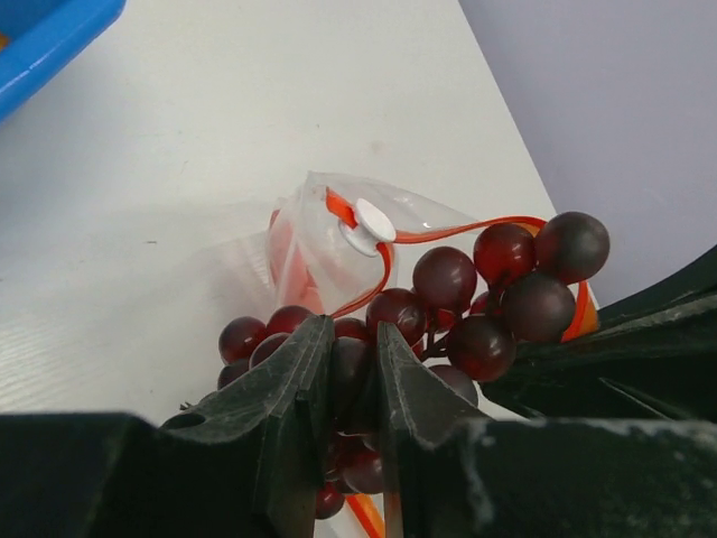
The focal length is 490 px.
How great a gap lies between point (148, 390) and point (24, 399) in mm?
65

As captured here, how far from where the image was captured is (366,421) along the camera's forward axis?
0.127 m

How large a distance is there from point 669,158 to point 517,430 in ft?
2.504

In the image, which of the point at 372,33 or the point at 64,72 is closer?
the point at 64,72

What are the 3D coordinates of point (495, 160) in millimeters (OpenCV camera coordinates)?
(191, -150, 673)

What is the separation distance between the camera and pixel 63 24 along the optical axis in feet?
0.722

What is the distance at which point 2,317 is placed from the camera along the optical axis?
0.275 metres

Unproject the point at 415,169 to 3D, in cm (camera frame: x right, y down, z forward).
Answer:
(6.5, -11.2, 55.2)

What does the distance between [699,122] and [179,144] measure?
63.9cm

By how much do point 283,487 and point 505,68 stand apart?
0.819 metres

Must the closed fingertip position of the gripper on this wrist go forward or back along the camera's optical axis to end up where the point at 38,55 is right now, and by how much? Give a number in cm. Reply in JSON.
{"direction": "forward", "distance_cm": 5.9}

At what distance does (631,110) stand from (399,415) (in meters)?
0.741

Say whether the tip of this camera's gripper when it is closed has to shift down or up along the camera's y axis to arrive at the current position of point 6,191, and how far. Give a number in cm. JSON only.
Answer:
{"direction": "up", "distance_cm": 6.5}

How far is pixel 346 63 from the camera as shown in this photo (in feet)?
1.772

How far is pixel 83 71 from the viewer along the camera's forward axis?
1.153ft

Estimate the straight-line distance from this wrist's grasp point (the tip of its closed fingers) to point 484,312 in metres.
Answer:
0.048

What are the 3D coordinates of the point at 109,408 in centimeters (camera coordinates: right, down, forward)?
(-15.0, 8.4, 29.3)

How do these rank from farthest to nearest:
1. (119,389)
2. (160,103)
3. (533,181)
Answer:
(533,181)
(160,103)
(119,389)

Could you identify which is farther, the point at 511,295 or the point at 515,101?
the point at 515,101

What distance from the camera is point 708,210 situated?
2.100ft

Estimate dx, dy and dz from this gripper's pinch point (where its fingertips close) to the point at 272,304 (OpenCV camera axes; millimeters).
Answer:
(-66, 9, 234)

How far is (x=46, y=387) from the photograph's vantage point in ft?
0.910

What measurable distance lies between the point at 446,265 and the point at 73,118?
30.2 cm

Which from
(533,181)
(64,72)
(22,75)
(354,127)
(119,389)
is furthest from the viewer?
(533,181)

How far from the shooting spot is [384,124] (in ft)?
1.791

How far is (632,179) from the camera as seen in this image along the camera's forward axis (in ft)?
2.262

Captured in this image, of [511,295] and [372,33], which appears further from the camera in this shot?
[372,33]
